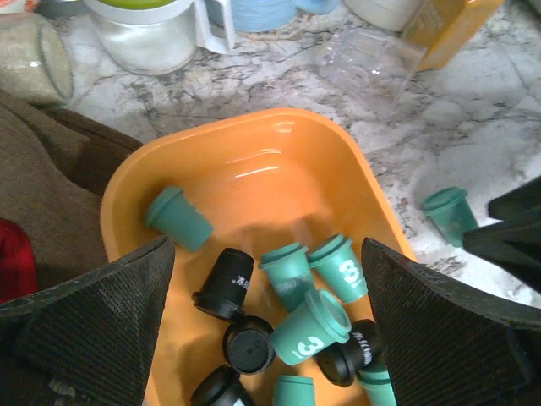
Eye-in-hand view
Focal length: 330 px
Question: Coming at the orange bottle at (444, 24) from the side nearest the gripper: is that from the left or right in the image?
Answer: Left.

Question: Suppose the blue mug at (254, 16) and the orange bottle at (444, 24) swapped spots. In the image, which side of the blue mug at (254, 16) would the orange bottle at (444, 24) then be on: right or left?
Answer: Left.

